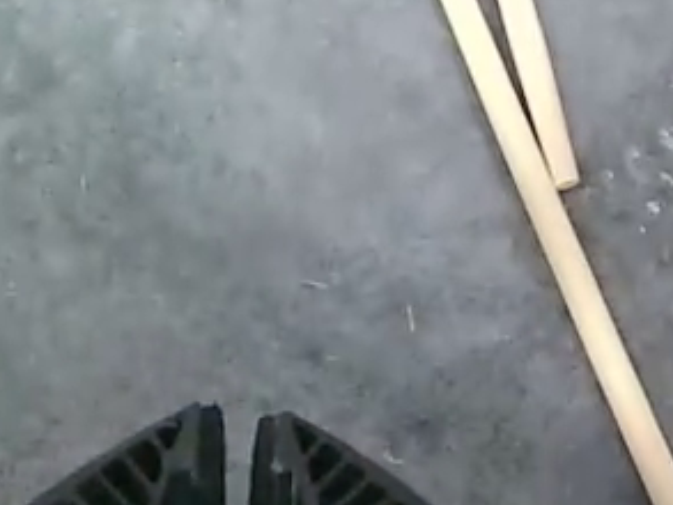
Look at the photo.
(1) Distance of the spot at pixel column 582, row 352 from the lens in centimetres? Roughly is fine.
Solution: Estimated at 17 cm.
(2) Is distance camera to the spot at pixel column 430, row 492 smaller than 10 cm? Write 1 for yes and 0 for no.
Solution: 0
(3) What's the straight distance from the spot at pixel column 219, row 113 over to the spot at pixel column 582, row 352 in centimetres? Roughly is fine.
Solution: It's about 7 cm.
